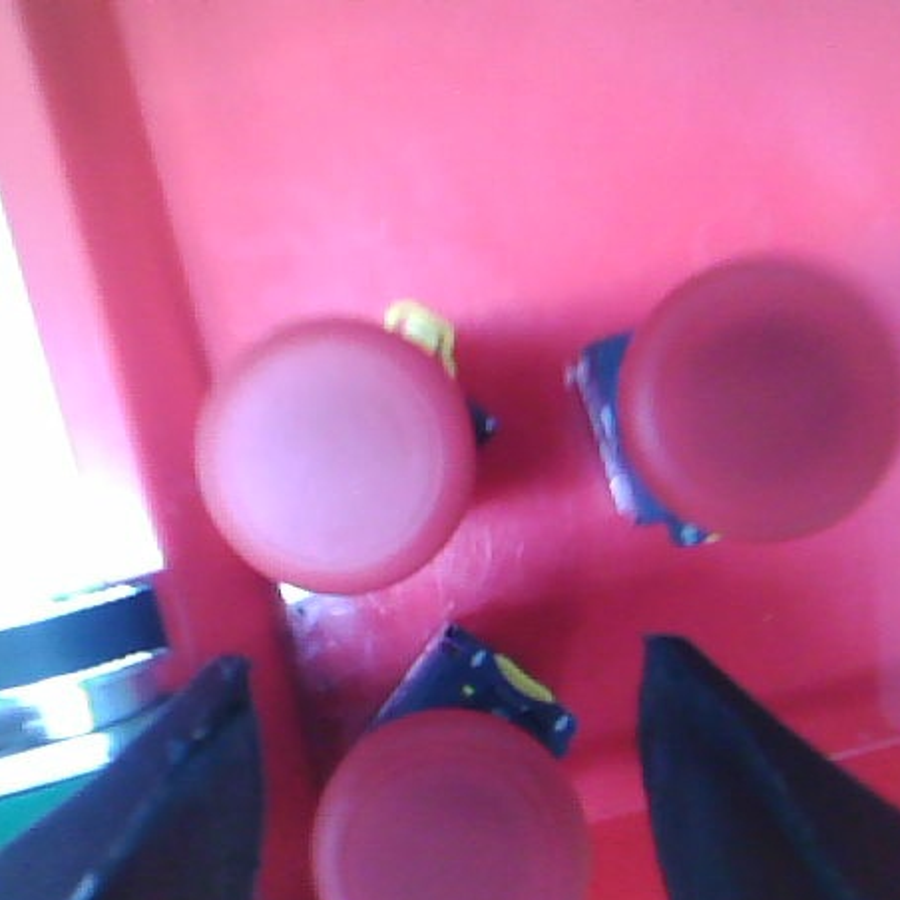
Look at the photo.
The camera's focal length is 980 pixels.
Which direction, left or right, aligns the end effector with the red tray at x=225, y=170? left
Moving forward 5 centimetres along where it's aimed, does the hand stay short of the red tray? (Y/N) Y
